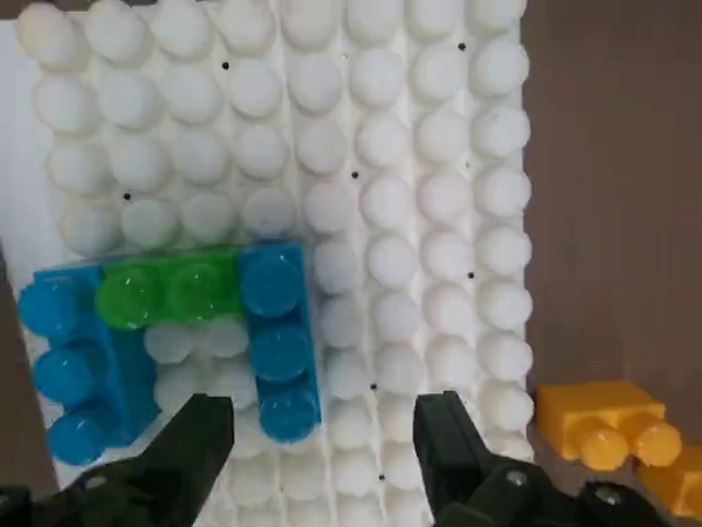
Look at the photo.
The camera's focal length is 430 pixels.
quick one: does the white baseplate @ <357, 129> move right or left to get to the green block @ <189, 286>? left
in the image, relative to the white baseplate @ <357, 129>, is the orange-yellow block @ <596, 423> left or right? right
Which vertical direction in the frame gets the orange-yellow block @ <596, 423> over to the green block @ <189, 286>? up
